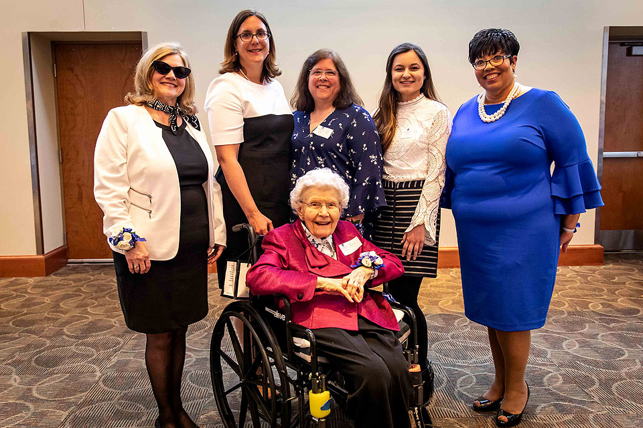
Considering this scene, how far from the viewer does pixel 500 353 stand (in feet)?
7.59

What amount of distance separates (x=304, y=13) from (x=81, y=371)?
3548mm

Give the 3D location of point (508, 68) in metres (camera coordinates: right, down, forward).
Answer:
(0.78, -0.61, 2.04)

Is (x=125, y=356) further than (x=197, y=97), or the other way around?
(x=197, y=97)

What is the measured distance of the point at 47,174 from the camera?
4875 millimetres

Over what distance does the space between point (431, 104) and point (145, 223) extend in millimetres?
1374

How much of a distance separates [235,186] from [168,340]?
714 mm

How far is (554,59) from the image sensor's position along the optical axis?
15.6 ft

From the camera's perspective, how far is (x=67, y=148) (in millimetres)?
5098

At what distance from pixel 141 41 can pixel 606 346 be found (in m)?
4.71

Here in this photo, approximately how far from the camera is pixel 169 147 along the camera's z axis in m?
1.93

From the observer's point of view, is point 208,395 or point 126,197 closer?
point 126,197

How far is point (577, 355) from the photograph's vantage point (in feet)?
9.46

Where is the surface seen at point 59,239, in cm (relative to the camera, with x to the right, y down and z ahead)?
(-274, 27, 511)

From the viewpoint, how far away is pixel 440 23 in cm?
464

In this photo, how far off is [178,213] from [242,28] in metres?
0.89

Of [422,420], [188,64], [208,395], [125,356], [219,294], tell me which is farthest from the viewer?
[219,294]

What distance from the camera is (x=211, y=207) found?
82.7 inches

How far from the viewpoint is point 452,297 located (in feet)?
13.2

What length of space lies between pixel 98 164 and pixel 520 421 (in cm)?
209

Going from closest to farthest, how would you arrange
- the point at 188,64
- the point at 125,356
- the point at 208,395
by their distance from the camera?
the point at 188,64, the point at 208,395, the point at 125,356

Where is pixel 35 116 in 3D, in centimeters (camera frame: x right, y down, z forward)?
(-273, -93, 464)

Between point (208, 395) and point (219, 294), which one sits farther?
point (219, 294)
